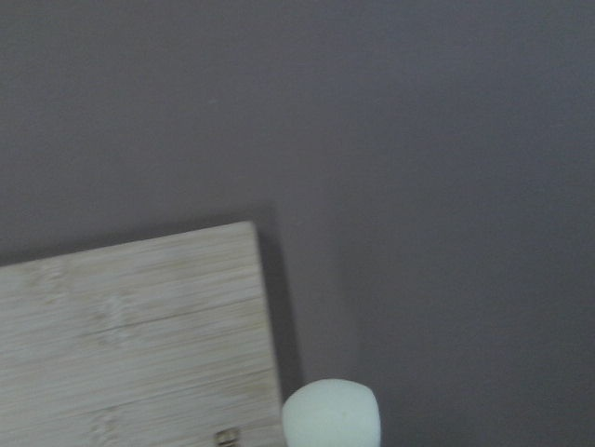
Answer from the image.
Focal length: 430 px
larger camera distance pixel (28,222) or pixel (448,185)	pixel (448,185)
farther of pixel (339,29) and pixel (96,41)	pixel (339,29)
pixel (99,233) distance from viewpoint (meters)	0.223
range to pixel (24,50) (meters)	0.216
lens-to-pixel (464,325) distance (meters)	0.283
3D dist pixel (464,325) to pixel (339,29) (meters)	0.207
